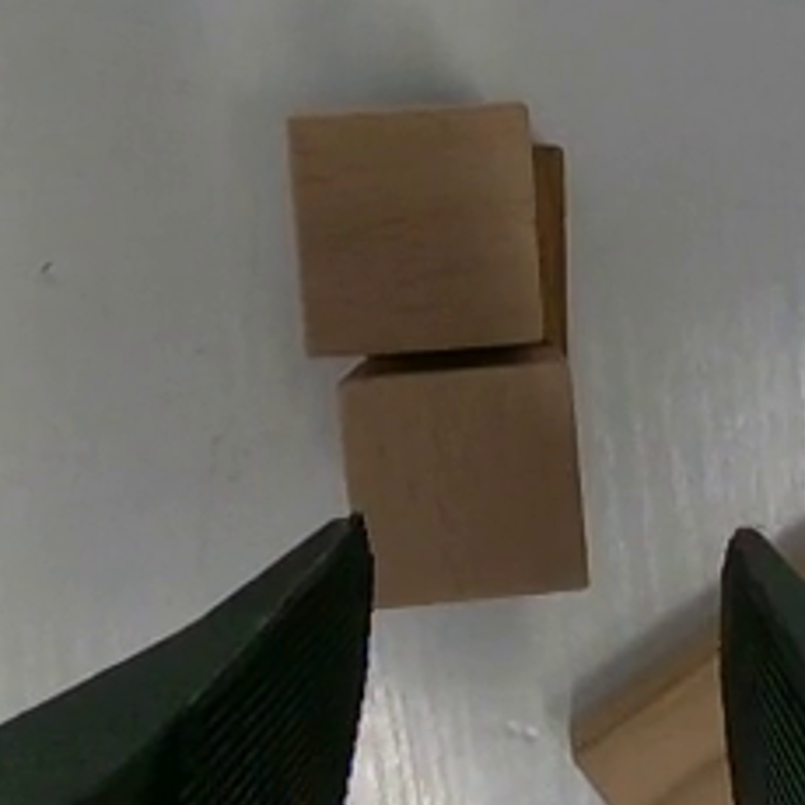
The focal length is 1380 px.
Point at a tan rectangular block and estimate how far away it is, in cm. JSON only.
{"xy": [414, 201], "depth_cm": 17.0}
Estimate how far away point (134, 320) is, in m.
0.211
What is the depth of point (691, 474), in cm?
22.0
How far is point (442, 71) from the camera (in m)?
0.209
